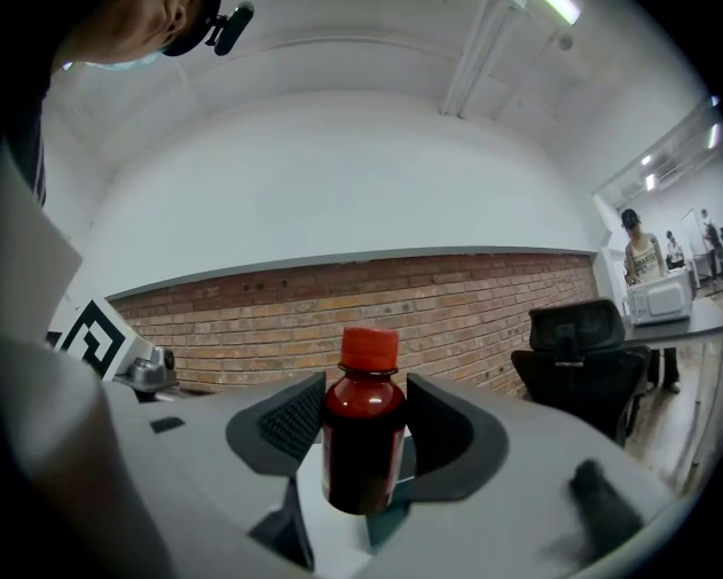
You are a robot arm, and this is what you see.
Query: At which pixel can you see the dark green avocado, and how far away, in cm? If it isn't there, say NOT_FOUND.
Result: NOT_FOUND
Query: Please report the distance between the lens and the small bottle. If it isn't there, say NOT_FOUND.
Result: 8.3 centimetres
